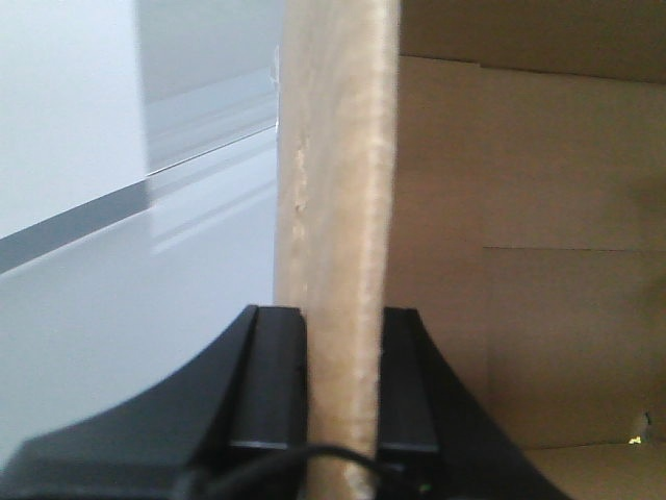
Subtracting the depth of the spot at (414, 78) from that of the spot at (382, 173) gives -0.282 m.
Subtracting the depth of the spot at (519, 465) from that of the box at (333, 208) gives 0.024 m.
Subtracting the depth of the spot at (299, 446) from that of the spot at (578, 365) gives 0.275 m.
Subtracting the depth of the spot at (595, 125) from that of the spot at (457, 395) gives -0.284 m.
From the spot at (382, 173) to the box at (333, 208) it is 0.014 m.
